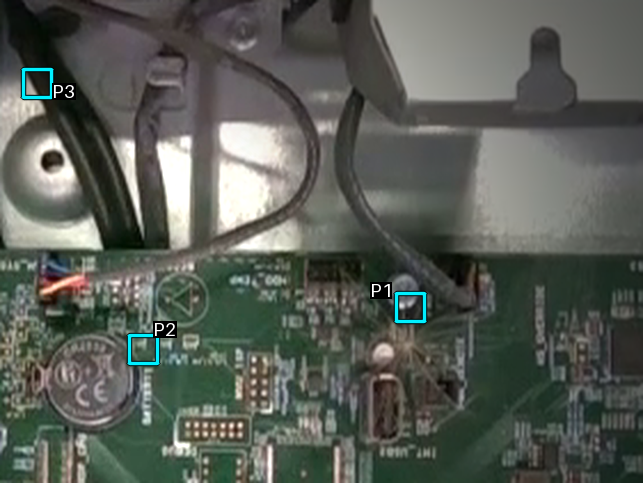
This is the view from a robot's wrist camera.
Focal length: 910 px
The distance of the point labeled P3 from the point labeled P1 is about 10.7 cm.
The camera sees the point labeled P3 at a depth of 22.5 cm.
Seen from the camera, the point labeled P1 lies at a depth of 21.0 cm.
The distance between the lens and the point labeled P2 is 20.5 cm.
